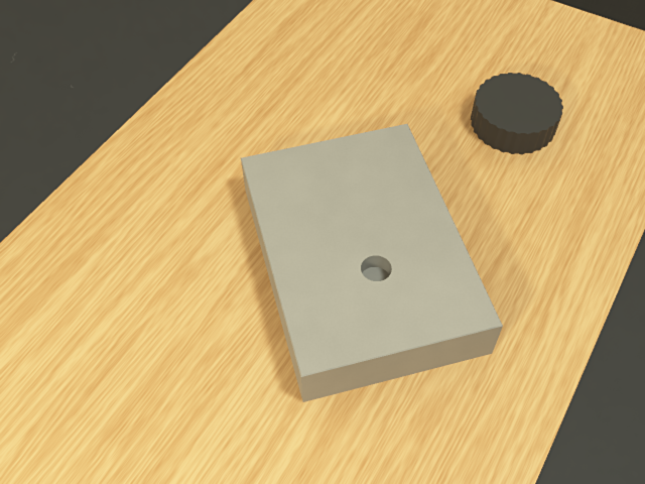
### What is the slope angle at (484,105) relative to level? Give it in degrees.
0

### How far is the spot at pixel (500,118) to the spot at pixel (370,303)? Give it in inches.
6

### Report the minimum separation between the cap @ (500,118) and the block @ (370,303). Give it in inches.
2

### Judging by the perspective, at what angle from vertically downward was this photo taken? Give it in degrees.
36

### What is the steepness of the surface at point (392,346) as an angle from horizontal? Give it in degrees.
1

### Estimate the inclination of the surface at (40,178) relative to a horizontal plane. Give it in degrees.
0

